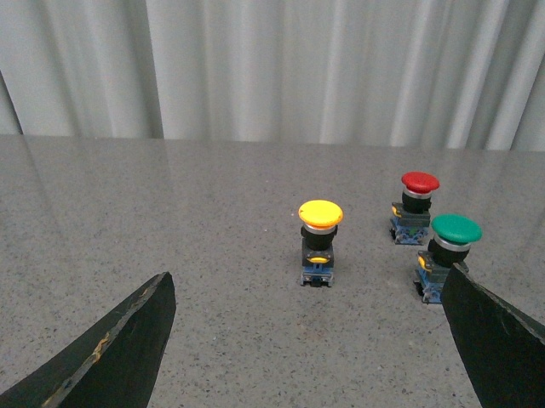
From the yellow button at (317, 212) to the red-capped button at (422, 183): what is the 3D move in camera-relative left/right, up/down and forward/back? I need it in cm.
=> right 12, up 3, forward 5
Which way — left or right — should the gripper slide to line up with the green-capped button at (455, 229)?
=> right
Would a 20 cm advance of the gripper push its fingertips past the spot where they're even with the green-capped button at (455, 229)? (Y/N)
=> Y
